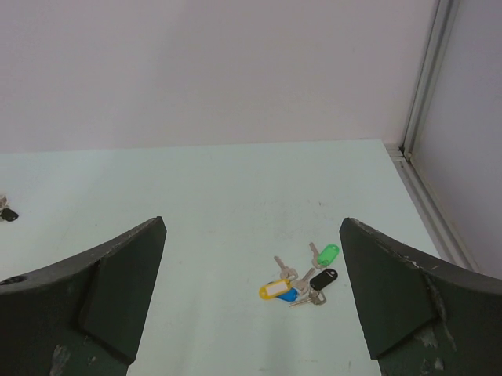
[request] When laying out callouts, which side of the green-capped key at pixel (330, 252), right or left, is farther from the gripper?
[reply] right
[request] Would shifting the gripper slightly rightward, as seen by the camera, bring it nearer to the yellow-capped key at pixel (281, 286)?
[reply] yes
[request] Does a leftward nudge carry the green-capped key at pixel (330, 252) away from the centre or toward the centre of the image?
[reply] toward the centre
